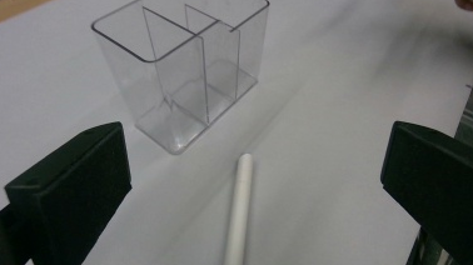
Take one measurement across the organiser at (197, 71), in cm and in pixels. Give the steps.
Physical size ≈ 13.2 cm
Edges: (121, 93), (265, 27)
Size in pixels = sqrt((265 - 121)^2 + (93 - 27)^2) = 158 px
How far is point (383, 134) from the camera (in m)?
0.26
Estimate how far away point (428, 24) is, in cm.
36.4
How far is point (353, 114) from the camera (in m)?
0.27
